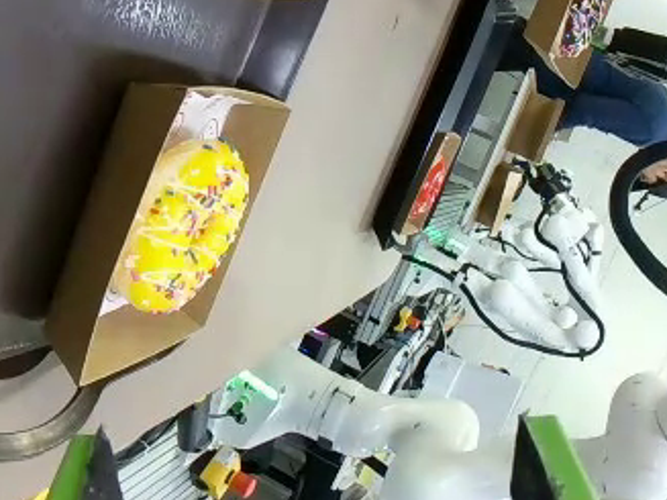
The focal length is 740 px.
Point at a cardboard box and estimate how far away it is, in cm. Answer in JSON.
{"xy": [72, 327], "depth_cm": 32.0}
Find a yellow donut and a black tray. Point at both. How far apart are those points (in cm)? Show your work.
Yellow donut: pixel (176, 245), depth ~ 36.0 cm
Black tray: pixel (13, 11), depth ~ 23.6 cm
Difference across the image ~ 9.5 cm
Depth difference = 36.0 - 23.6 = 12.4 cm
Distance = sqrt(difference across the image**2 + depth difference**2) = sqrt(9.5**2 + 12.4**2) = 15.6 cm
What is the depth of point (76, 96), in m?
0.29
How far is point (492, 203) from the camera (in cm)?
268.9
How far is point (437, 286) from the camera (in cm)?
298.8
